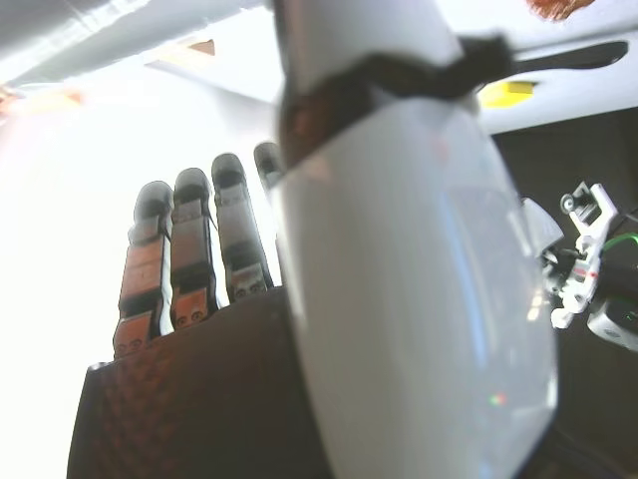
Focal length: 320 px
pixel [581, 292] z-depth: 17.0 centimetres
pixel [599, 269] z-depth: 16.7 centimetres
pixel [581, 292] to pixel [599, 269] straight line: 1.6 centimetres
